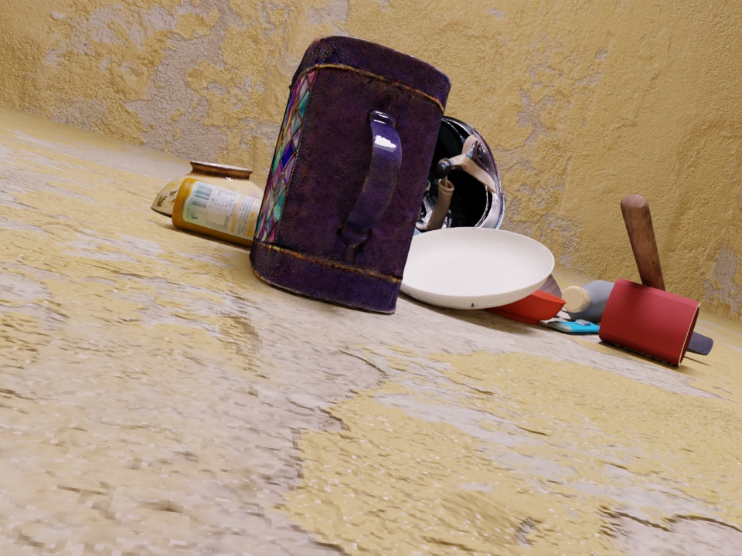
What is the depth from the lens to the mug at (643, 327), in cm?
85.7
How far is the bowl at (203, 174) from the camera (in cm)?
85.3
